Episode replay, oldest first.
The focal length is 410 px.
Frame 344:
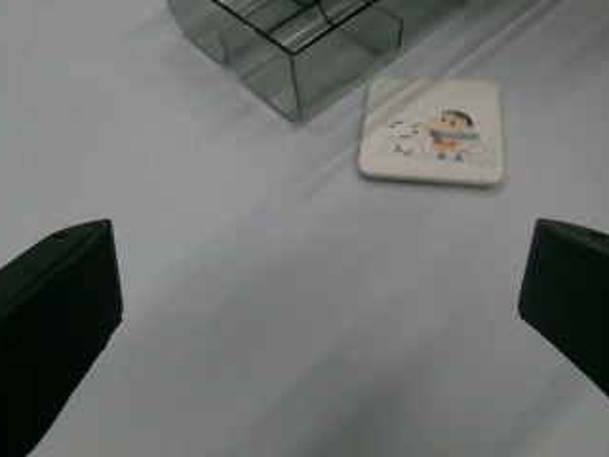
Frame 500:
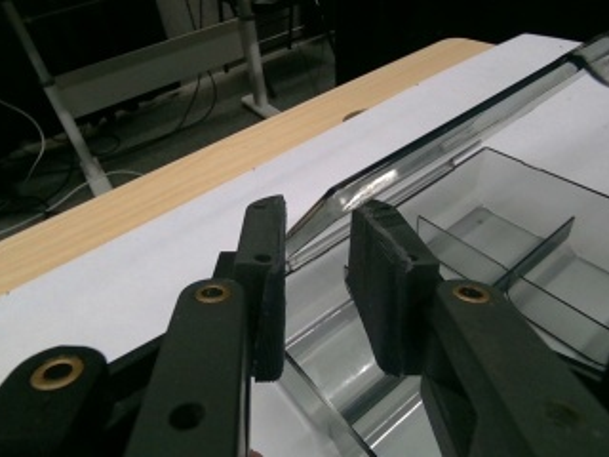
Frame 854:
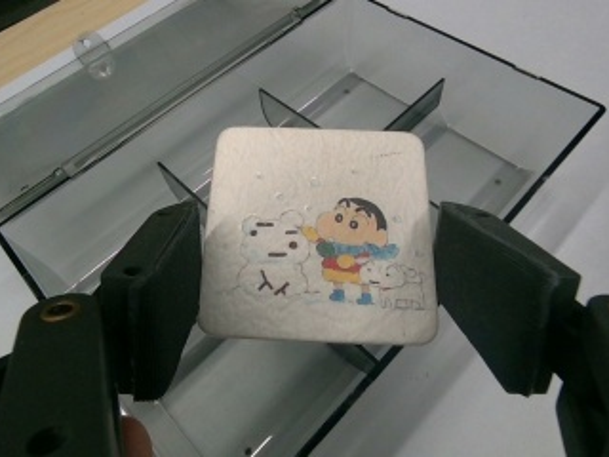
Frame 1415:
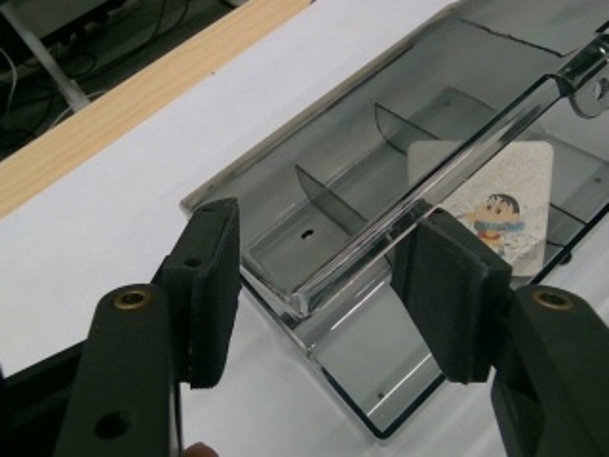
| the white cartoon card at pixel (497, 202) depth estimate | 0.179 m |
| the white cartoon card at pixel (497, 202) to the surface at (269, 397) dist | 0.130 m |
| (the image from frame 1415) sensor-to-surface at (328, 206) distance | 0.217 m |
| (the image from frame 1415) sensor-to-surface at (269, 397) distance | 0.181 m |
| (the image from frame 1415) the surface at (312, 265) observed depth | 0.212 m |
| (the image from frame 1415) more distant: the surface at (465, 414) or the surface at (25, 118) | the surface at (25, 118) |
